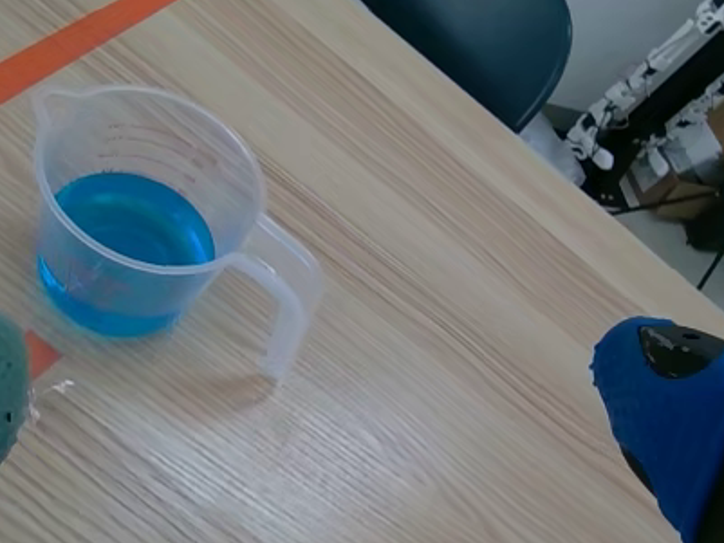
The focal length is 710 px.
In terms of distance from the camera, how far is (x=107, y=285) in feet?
0.944

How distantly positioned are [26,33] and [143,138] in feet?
0.460

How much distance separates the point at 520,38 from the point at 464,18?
0.050 meters

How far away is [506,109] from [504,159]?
6.0cm

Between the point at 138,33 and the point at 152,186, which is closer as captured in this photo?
the point at 152,186

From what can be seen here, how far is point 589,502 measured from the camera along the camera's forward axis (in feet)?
1.444

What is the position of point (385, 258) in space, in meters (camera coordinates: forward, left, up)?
(0.456, -0.015, 0.008)

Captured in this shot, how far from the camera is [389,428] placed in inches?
15.52

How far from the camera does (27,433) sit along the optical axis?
0.995ft

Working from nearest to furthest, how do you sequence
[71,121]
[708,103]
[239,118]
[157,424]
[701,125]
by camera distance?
[71,121]
[157,424]
[239,118]
[708,103]
[701,125]

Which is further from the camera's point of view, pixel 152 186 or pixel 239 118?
pixel 239 118

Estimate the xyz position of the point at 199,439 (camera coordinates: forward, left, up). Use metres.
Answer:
(0.339, 0.079, -0.081)

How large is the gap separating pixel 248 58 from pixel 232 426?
0.259 meters

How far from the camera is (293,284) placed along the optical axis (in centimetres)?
31.2

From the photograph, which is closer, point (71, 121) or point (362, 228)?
point (71, 121)

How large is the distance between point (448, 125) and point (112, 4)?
252mm

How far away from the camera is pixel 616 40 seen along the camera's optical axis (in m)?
1.806

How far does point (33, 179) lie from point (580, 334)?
37.2 cm

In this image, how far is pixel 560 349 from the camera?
496mm

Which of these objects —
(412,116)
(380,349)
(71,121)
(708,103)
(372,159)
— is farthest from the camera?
(708,103)

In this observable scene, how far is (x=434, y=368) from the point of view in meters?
0.431

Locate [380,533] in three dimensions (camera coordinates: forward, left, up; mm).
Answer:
(360, -9, -137)

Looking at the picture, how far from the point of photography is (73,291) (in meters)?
0.305
